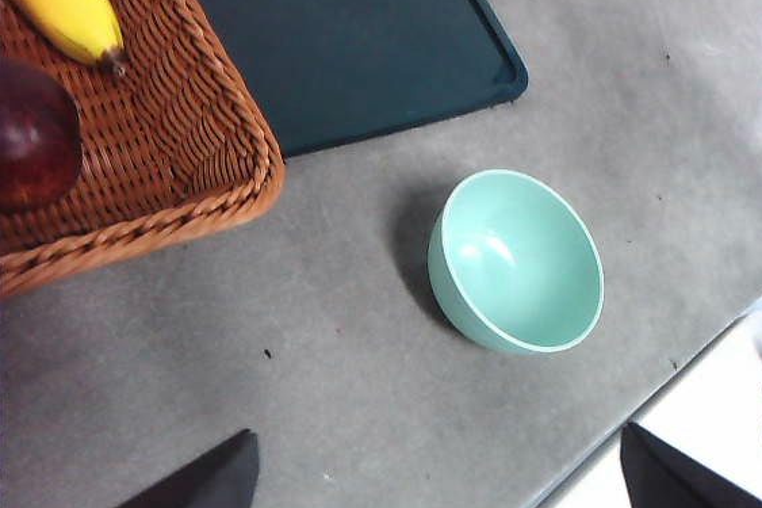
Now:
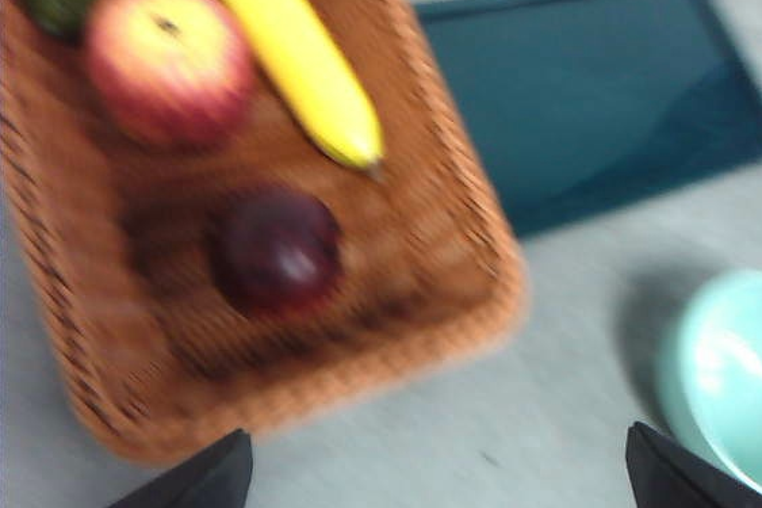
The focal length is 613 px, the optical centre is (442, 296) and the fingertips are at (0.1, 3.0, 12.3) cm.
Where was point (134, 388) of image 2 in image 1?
out of view
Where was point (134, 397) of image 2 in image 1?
out of view
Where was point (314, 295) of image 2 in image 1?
[47, 168]
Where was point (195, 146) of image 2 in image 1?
out of view
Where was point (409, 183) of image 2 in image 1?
[158, 81]
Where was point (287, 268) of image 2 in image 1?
[13, 137]
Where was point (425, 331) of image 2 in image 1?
[180, 209]
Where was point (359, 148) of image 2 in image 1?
[97, 40]
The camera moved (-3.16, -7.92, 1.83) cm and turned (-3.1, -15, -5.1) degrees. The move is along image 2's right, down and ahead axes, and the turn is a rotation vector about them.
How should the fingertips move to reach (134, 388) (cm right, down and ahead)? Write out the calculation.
Same point in image 1: out of view, so can't triangulate
Depth by eye ~ 24.5 cm
Right of the camera = (x - centre x) * depth / focal length = (134 - 442) * 24.5 / 613 = -12.3 cm
Down from the camera = (y - centre y) * depth / focal length = (388 - 296) * 24.5 / 613 = 3.7 cm
Offset = (right, down, depth) - fingertips = (-12.3, 3.7, 24.5) - (0.1, 3.0, 12.3) = (-12.4, 0.7, 12.2) cm
Would the fingertips close on that exact spot? no
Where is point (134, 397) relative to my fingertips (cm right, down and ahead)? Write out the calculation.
Same point in image 1: out of view, so can't triangulate
Depth by eye ~ 24.1 cm
Right of the camera = (x - centre x) * depth / focal length = (134 - 442) * 24.1 / 613 = -12.1 cm
Down from the camera = (y - centre y) * depth / focal length = (397 - 296) * 24.1 / 613 = 4.0 cm
Offset = (right, down, depth) - fingertips = (-12.1, 4.0, 24.1) - (0.1, 3.0, 12.3) = (-12.2, 1.0, 11.8) cm
Would the fingertips close on that exact spot? no
